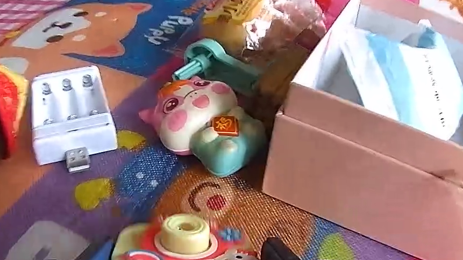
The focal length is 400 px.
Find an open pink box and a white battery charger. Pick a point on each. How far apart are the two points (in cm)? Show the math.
Open pink box: at (439, 158), depth: about 13.9 cm
White battery charger: at (71, 115), depth: about 22.9 cm
Gap across the image: about 17.2 cm
Depth gap = 22.9 - 13.9 = 9.0 cm
Distance = sqrt(gap across the image^2 + depth gap^2) = sqrt(17.2^2 + 9.0^2) = 19.4 cm
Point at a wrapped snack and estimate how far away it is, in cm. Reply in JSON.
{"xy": [246, 8], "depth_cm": 28.4}
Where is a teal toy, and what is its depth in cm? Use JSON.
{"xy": [219, 59], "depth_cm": 27.1}
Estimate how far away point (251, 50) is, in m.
0.281
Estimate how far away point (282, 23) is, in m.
0.291
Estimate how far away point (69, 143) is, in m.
0.217
